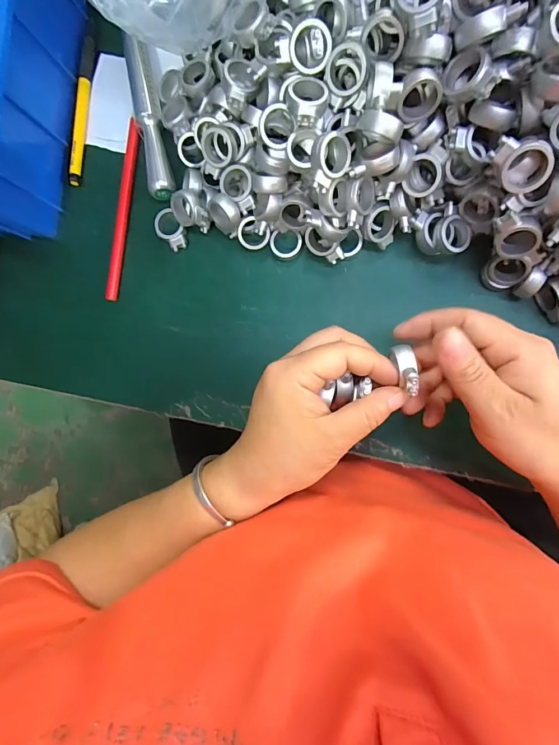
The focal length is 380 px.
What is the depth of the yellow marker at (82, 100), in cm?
32.5
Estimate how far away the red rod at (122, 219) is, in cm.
32.1
